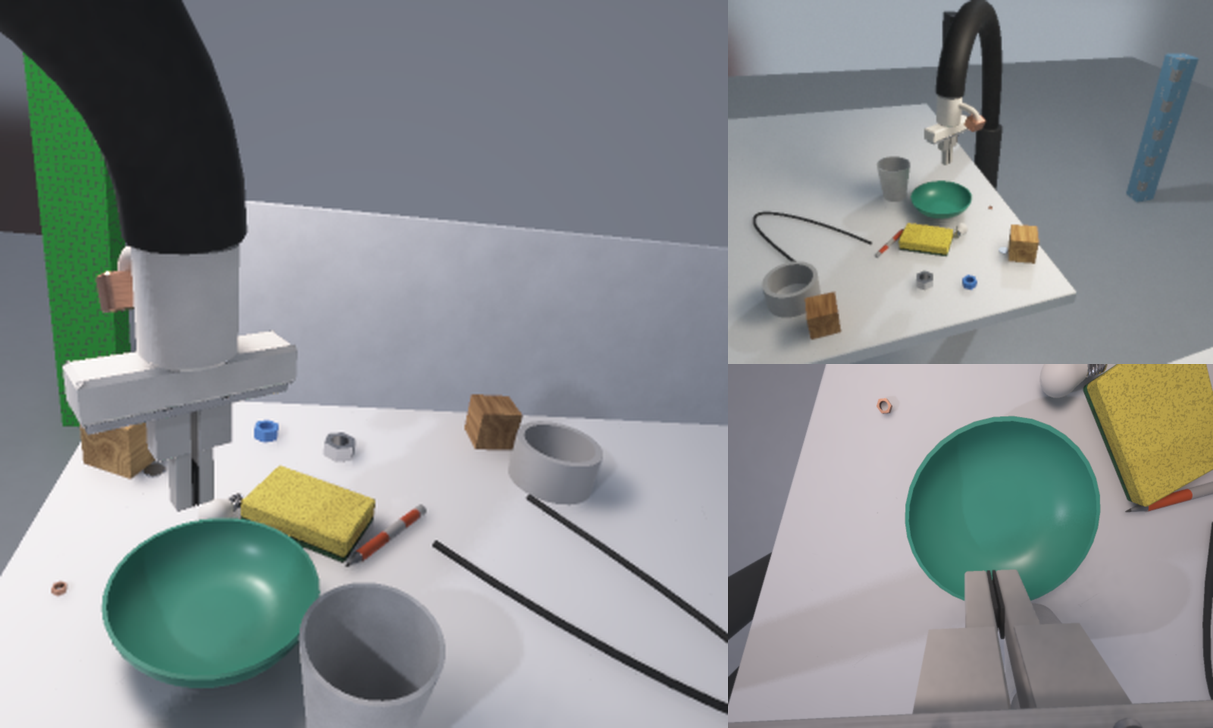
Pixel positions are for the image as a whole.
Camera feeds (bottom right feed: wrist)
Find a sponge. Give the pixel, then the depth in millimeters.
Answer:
(1154, 425), 187 millimeters

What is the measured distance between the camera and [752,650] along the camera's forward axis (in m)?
0.28

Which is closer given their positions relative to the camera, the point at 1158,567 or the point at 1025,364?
the point at 1025,364

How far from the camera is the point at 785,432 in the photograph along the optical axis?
1.03 metres

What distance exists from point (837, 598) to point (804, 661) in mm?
94

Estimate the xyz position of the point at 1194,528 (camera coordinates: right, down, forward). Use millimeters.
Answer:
(212, -16, 245)

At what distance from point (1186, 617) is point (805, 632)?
41.1 centimetres

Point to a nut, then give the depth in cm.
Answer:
[879, 404], 19.5 cm

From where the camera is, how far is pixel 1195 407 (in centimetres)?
18.4

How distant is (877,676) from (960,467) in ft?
0.83

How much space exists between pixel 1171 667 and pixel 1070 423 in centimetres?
30.8

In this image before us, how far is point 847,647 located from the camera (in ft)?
0.92

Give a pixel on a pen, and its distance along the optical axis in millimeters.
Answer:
[1177, 497], 222 millimeters

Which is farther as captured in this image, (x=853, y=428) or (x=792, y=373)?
(x=792, y=373)

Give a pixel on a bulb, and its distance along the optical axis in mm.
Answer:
[1066, 377], 172 mm

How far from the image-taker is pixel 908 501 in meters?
0.19

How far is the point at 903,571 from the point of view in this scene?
251 mm

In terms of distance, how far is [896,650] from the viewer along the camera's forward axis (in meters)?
0.29

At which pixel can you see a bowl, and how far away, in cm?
[1003,505], 22.6 cm

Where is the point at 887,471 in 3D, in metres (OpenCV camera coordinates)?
(-0.069, -0.062, 0.216)

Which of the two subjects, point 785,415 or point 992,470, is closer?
point 992,470

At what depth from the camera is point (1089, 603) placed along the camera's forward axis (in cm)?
27.2
